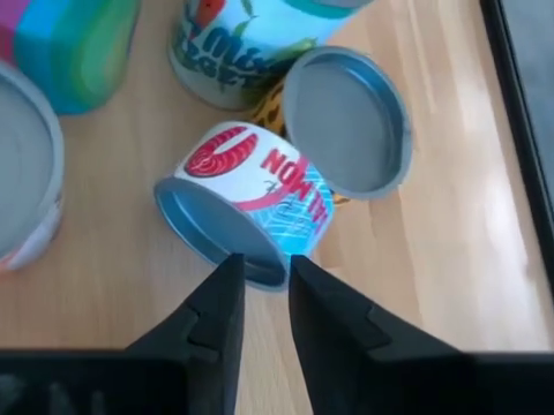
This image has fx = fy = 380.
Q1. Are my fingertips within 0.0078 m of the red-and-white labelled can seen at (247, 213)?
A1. no

